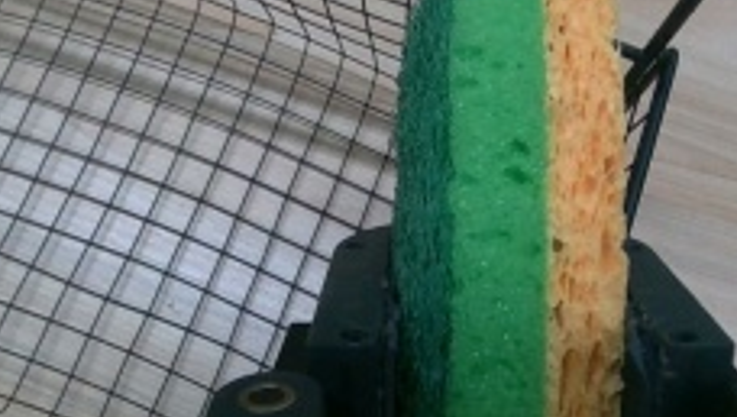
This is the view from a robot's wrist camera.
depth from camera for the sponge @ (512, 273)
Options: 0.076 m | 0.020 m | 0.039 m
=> 0.076 m
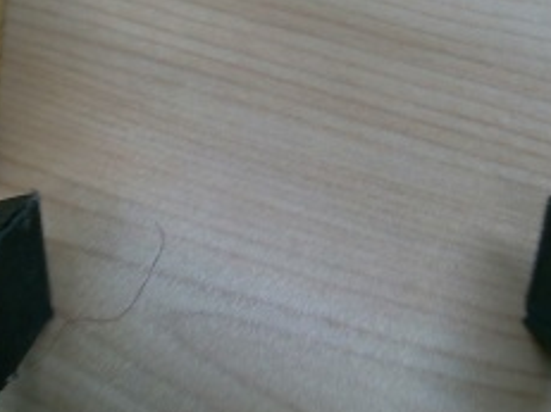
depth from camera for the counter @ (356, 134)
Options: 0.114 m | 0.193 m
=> 0.114 m
